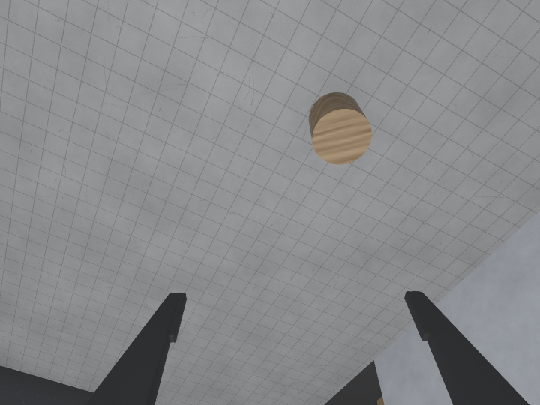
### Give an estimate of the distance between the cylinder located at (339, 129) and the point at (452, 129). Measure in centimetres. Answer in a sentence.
The segment joining the cylinder located at (339, 129) and the point at (452, 129) has a length of 11.5 centimeters.

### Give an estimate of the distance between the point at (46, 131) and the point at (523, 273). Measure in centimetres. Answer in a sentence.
The segment joining the point at (46, 131) and the point at (523, 273) has a length of 75.9 centimeters.

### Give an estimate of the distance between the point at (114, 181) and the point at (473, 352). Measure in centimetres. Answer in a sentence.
The segment joining the point at (114, 181) and the point at (473, 352) has a length of 32.4 centimeters.

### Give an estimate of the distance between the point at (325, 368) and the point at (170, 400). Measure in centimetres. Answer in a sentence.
The segment joining the point at (325, 368) and the point at (170, 400) has a length of 24.9 centimeters.

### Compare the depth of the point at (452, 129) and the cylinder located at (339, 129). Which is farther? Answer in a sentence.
For the point at (452, 129) versus the cylinder located at (339, 129), the deeper object is the point at (452, 129).

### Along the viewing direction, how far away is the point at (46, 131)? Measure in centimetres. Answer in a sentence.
The point at (46, 131) has a depth from the camera of 32.0 centimeters.

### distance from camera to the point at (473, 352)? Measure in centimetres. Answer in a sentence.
Measured from the camera, the point at (473, 352) is 11.8 centimeters away.

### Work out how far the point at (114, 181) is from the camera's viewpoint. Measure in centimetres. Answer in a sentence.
The photo places the point at (114, 181) at a depth of 34.5 centimeters.

